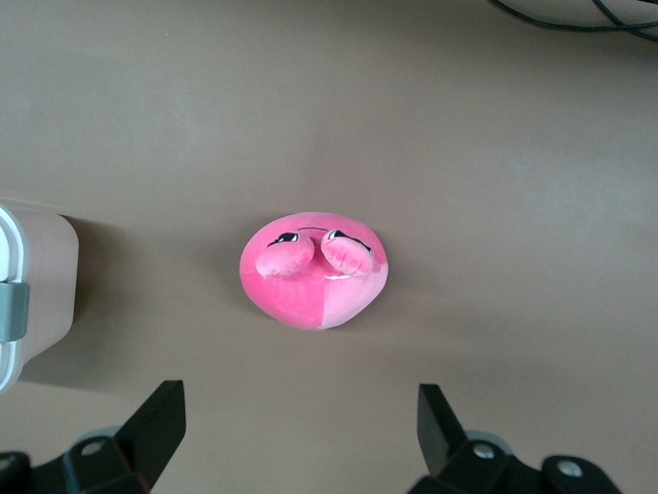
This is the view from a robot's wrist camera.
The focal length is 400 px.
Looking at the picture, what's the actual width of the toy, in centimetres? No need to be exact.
It's about 18 cm across.
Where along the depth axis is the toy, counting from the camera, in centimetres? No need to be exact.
41 cm from the camera.
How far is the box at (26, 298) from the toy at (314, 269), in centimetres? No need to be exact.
Around 32 cm, point to point.
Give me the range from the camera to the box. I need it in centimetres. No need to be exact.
It's about 44 cm away.
